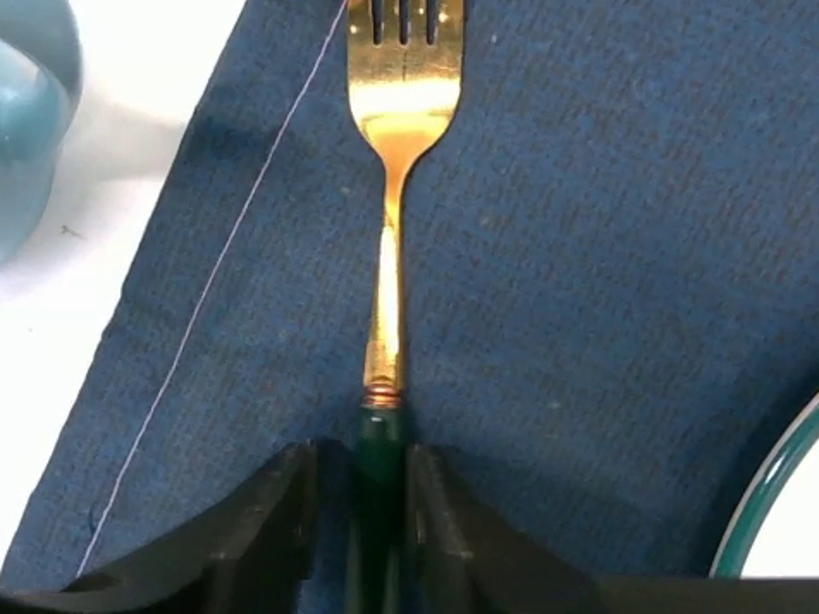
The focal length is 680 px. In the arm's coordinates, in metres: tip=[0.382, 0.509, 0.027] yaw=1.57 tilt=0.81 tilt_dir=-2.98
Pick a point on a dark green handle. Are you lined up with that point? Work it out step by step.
Dark green handle: at (374, 577)
Going straight down, the gripper lands at: (360, 461)
Offset right in the image: about 0.005 m
Offset up in the image: about -0.024 m
Image right, in the arm's axes = (cos(yaw), sin(yaw)) = (cos(1.57), sin(1.57)) = (0.001, 1.000)
Image up, in the arm's axes = (-sin(yaw), cos(yaw)) = (-1.000, 0.001)
Move = offset right * image right + offset up * image up = 0.005 * (0.001, 1.000) + (-0.024) * (-1.000, 0.001) = (0.024, 0.005) m
Target = tip + move = (0.382, 0.509) + (0.024, 0.005) = (0.406, 0.514) m
Length of the move = sqrt(0.024^2 + 0.005^2) = 0.025 m
Lined up (within 0.02 m)? 0.025 >= 0.02, so no
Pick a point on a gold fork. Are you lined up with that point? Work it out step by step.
Gold fork: at (403, 66)
Going straight down, the gripper lands at: (360, 461)
Offset right in the image: about 0.010 m
Offset up in the image: about 0.083 m
Image right, in the arm's axes = (cos(yaw), sin(yaw)) = (cos(1.57), sin(1.57)) = (0.001, 1.000)
Image up, in the arm's axes = (-sin(yaw), cos(yaw)) = (-1.000, 0.001)
Move = offset right * image right + offset up * image up = 0.010 * (0.001, 1.000) + 0.083 * (-1.000, 0.001) = (-0.083, 0.010) m
Target = tip + move = (0.382, 0.509) + (-0.083, 0.010) = (0.299, 0.519) m
Length of the move = sqrt((-0.083)^2 + 0.010^2) = 0.084 m
Lined up (within 0.02 m)? 0.084 >= 0.02, so no
